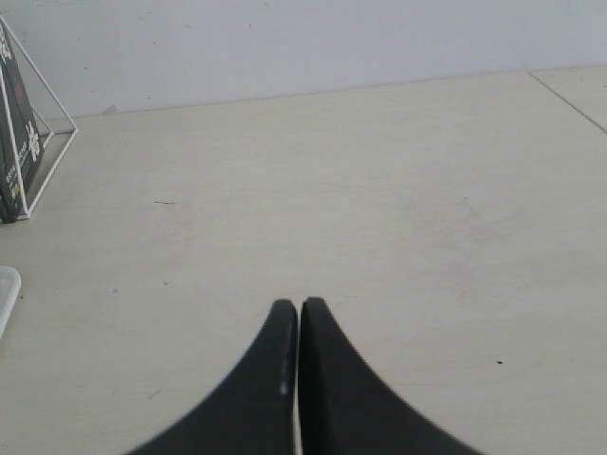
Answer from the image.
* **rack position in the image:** (27, 212)
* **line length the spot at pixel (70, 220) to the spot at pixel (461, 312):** 364 mm
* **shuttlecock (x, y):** not in the image
